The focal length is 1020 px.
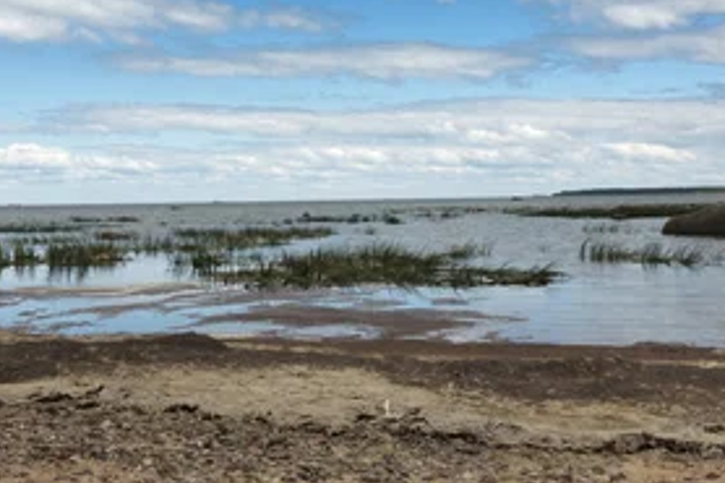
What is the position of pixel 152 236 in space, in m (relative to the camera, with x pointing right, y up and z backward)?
(-10.20, 0.25, -49.26)

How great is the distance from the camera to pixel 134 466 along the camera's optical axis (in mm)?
6570

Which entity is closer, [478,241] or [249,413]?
[249,413]

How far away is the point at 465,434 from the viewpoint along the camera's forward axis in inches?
316

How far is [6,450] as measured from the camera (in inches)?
269

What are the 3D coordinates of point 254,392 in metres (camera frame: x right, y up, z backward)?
(-1.07, -1.50, -10.11)

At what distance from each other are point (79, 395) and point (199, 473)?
3639 millimetres

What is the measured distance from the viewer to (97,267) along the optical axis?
1241 inches

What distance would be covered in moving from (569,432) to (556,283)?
54.0 feet

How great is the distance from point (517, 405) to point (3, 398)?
16.0ft

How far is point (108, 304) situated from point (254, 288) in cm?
434

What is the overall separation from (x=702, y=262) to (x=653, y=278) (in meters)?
4.51

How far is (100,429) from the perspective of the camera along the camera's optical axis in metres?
7.72

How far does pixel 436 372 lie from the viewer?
11352 mm

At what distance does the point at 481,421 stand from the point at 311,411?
1.52 metres

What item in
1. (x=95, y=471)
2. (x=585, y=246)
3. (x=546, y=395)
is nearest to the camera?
(x=95, y=471)

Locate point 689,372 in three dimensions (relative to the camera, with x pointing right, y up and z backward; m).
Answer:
(3.58, -1.43, -11.22)

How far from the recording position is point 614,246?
115 ft

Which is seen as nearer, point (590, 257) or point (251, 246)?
point (590, 257)

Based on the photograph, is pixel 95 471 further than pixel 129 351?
No

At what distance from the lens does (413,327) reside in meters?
17.1

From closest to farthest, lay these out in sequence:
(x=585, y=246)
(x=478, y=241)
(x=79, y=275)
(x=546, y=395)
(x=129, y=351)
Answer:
(x=546, y=395) < (x=129, y=351) < (x=79, y=275) < (x=585, y=246) < (x=478, y=241)

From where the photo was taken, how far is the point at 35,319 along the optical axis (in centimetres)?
1840
